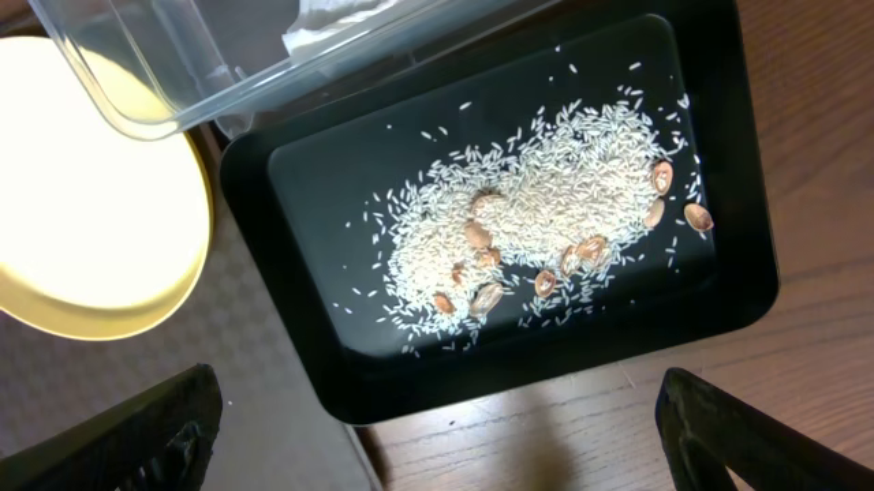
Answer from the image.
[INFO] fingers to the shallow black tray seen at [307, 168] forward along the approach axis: 19.7 centimetres
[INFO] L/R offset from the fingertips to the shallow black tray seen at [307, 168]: 7.9 centimetres to the left
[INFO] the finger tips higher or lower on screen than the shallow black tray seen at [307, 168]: lower
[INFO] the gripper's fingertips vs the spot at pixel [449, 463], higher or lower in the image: higher
